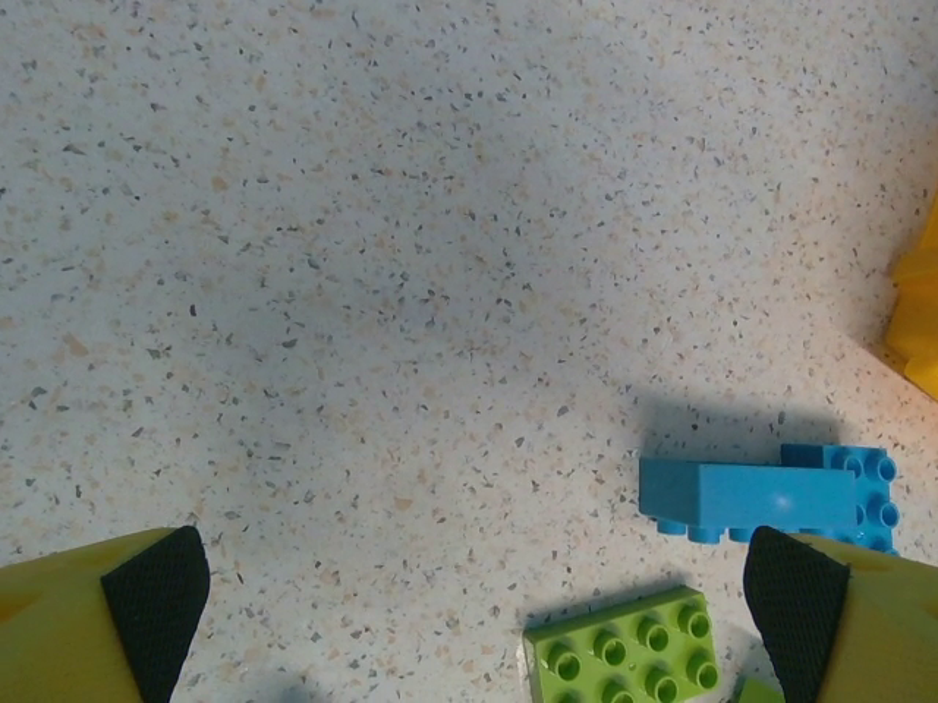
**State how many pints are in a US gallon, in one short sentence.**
There are 8 pints in a US gallon.

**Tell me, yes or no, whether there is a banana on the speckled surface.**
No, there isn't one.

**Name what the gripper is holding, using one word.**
Nothing

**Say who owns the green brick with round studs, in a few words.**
Can't tell from the photo.

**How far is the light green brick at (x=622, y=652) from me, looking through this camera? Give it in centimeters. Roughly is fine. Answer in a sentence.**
The camera is 18 cm from the light green brick at (x=622, y=652).

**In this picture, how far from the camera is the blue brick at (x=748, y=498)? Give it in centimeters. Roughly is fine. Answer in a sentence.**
The depth is 18 cm.

